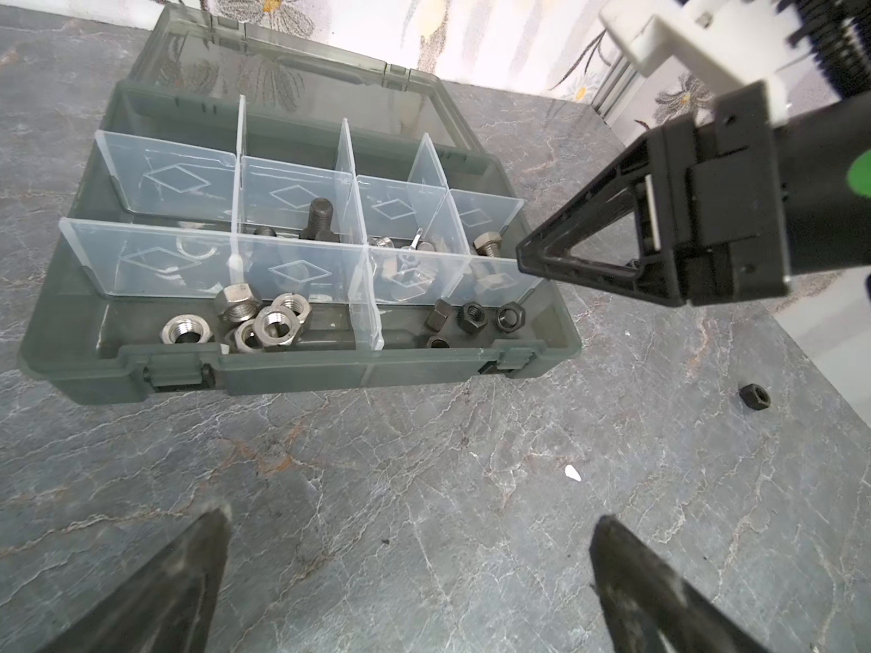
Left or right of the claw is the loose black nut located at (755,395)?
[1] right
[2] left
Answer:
[1] right
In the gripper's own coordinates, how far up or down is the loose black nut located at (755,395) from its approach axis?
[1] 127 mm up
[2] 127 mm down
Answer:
[2] 127 mm down
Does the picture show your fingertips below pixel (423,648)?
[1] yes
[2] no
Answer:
[2] no
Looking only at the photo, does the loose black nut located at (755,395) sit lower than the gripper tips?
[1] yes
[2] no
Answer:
[2] no
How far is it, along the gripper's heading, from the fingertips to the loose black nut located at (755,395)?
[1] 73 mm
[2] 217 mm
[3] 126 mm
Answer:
[2] 217 mm
